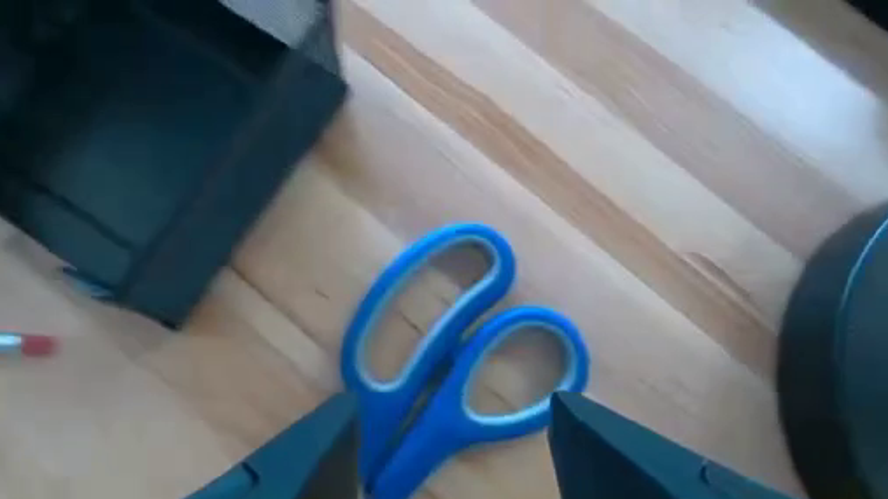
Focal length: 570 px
Question: How far must the fingertips go to be at the blue-handled scissors located at column 447, row 428?
Answer: 7.6 cm

